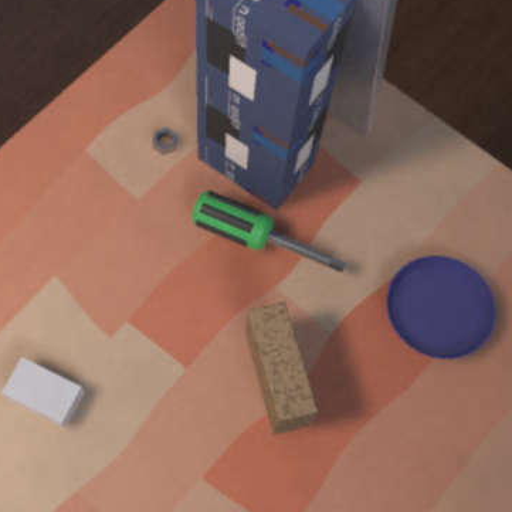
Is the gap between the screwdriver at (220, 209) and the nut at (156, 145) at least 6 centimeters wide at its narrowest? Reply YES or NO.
NO
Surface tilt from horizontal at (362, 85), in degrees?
78°
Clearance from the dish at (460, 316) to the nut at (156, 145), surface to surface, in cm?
17 centimeters
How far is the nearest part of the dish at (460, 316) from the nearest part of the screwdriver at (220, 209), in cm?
3 centimeters
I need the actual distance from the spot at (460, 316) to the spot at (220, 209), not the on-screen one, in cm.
17 centimeters
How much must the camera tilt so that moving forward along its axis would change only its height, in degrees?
21°
